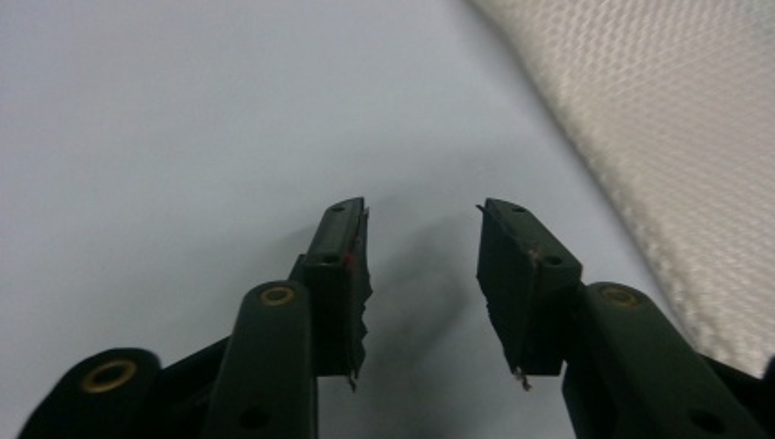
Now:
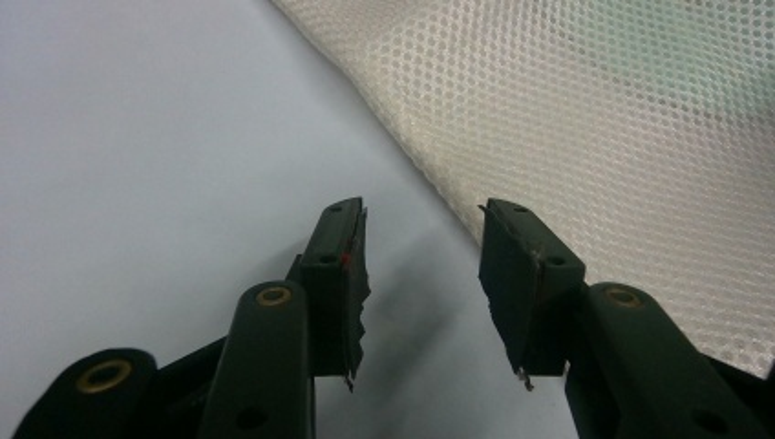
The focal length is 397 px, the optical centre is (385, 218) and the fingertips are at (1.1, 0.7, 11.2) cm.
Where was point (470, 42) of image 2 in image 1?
[652, 12]
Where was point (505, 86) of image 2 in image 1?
[681, 64]
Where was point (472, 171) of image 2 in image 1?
[633, 148]
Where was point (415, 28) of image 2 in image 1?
out of view
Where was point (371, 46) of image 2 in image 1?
[545, 3]
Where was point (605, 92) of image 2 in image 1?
out of view
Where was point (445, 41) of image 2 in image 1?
[625, 7]
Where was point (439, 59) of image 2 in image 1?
[614, 26]
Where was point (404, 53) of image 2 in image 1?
[579, 15]
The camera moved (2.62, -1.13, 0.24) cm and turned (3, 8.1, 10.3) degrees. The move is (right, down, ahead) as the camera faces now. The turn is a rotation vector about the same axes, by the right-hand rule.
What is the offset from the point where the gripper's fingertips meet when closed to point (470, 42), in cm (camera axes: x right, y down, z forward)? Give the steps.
Match in image 1: (652, 12)
Lens distortion: small
With the camera's turn undone = (652, 12) rotated by (-3, -8.1, -10.3) degrees = (538, 16)
Shift in x = 538 − 470 = 68 px
Pixels from centre = 538 − 385 = 153 px
Depth = (focal length × move right − pixels from centre × move ahead) ÷ shift = (397 × 2.62 − 153 × 0.24) ÷ 68 = (1040.14 − 36.72) ÷ 68 = 1003.42 ÷ 68 = 14.8 cm
Right of the camera = (x − centre x) × depth ÷ focal length = (470 − 385) × 14.8 ÷ 397 = 3.2 cm
Down from the camera = (y − centre y) × depth ÷ focal length = (42 − 218) × 14.8 ÷ 397 = -6.6 cm
Offset = (right, down, depth) − fingertips = (3.2, -6.6, 14.8) − (1.1, 0.7, 11.2) = (2.1, -7.3, 3.6) cm
If I closed now, would that point be between the fingertips? no
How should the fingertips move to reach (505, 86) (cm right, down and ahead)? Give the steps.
Match in image 1: (681, 64)
Lens distortion: small
With the camera's turn undone = (681, 64) rotated by (-3, -8.1, -10.3) degrees = (571, 59)
Shift in x = 571 − 505 = 66 px
Pixels from centre = 571 − 385 = 186 px
Depth = (focal length × move right − pixels from centre × move ahead) ÷ shift = (397 × 2.62 − 186 × 0.24) ÷ 66 = (1040.14 − 44.64) ÷ 66 = 995.5 ÷ 66 = 15.1 cm
Right of the camera = (x − centre x) × depth ÷ focal length = (505 − 385) × 15.1 ÷ 397 = 4.6 cm
Down from the camera = (y − centre y) × depth ÷ focal length = (86 − 218) × 15.1 ÷ 397 = -5.0 cm
Offset = (right, down, depth) − fingertips = (4.6, -5.0, 15.1) − (1.1, 0.7, 11.2) = (3.5, -5.7, 3.9) cm
If I closed now, would that point be between the fingertips? no
